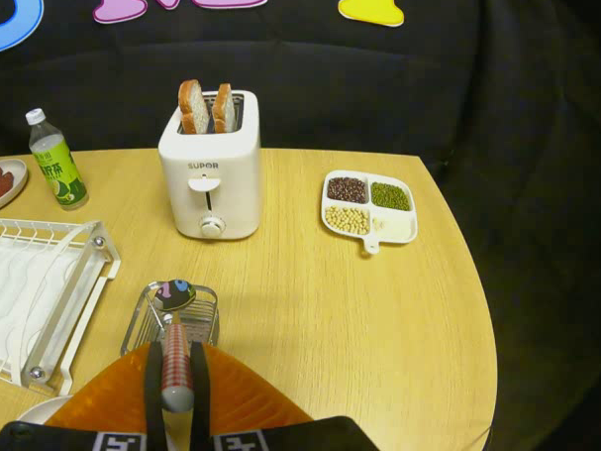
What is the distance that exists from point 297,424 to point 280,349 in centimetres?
27.1

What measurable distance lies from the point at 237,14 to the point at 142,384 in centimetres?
64.8

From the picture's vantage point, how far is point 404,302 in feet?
1.273

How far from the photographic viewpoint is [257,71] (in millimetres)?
588

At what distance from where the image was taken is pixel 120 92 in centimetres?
55.1

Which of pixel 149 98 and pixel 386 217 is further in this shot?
pixel 149 98

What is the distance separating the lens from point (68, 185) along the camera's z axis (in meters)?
0.409

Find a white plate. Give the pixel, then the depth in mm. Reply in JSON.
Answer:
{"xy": [40, 411], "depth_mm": 199}

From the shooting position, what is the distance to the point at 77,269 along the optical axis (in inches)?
11.23

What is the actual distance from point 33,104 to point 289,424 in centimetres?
83.0

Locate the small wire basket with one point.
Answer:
[201,322]

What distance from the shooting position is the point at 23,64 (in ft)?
1.396

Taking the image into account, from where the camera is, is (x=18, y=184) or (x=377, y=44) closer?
(x=18, y=184)

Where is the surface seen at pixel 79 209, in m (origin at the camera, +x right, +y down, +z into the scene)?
(-0.360, -0.030, 0.445)

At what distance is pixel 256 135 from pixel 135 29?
0.400 metres

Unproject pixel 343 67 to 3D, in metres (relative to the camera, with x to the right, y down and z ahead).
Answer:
(0.119, -0.369, 0.614)

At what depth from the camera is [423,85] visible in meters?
0.679

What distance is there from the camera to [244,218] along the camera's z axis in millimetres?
406
